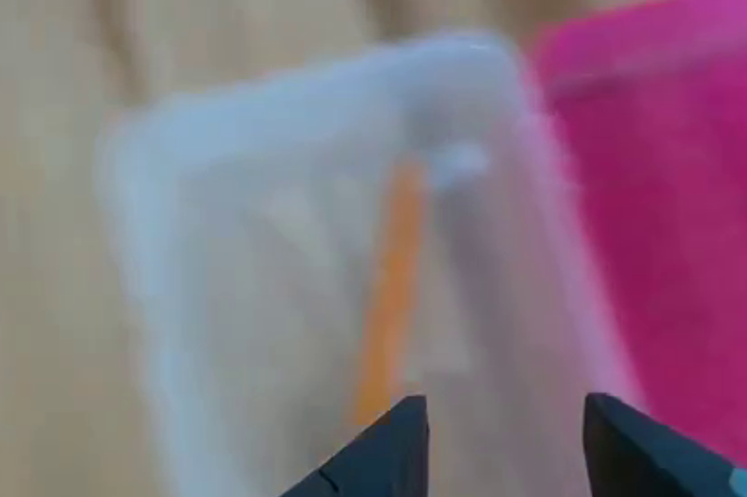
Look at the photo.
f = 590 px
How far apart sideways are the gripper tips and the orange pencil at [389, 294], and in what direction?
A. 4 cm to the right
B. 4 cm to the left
B.
